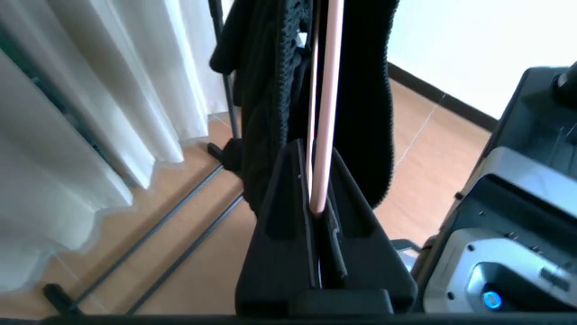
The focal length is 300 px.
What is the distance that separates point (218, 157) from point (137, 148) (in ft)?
1.091

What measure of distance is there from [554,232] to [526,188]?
2.26 inches

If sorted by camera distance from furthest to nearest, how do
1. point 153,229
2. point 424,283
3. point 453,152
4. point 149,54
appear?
1. point 453,152
2. point 153,229
3. point 149,54
4. point 424,283

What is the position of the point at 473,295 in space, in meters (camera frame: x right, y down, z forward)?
(0.197, 0.139, 0.306)

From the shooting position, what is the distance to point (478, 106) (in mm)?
1381

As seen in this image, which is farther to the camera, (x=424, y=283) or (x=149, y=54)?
(x=149, y=54)

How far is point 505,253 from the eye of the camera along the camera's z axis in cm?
32.7

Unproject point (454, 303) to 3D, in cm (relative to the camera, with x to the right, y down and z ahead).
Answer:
(17.1, 14.3, 29.5)

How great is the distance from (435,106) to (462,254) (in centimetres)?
133.0

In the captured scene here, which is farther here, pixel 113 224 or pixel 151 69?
pixel 113 224

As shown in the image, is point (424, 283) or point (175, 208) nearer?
point (424, 283)

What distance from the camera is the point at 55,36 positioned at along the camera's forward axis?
2.084 feet

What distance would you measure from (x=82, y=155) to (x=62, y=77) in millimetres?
249

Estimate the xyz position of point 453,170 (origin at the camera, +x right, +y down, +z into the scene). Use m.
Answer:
(0.735, 0.031, 1.290)

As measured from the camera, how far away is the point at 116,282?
997mm

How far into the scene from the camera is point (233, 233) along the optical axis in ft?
3.603

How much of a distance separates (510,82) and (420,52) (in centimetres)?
40.6

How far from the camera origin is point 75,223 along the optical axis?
38.93 inches

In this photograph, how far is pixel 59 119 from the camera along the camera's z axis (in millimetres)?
741

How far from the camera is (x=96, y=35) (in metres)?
0.674

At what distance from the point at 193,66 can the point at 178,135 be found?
0.318 metres

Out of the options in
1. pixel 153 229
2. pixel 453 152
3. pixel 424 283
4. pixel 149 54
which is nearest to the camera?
pixel 424 283

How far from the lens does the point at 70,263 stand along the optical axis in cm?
102.1
